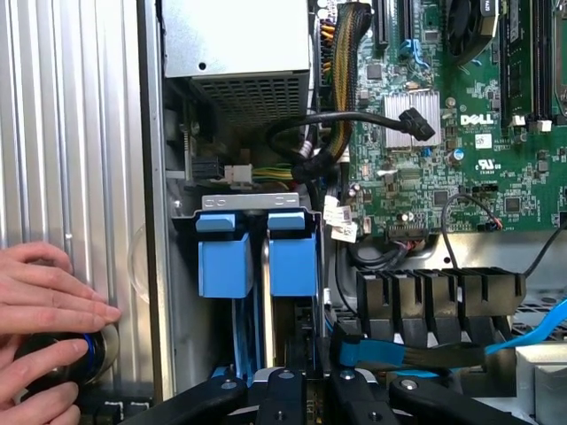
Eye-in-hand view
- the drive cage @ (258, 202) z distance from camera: 15.8 cm
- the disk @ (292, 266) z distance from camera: 15.9 cm
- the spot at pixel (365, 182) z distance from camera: 29.0 cm
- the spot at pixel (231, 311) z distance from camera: 18.8 cm
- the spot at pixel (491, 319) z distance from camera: 21.5 cm
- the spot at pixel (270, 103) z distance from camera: 18.7 cm
